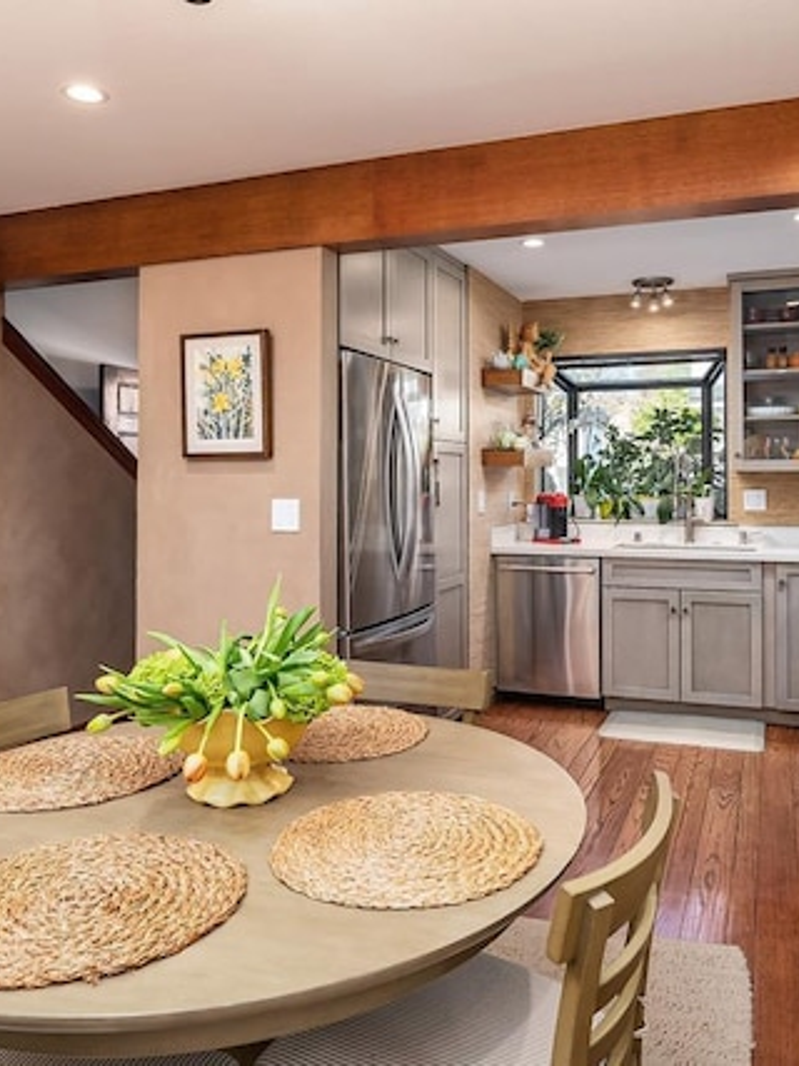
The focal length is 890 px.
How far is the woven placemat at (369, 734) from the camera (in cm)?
190.8
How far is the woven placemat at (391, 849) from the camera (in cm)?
128.9
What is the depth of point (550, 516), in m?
5.629
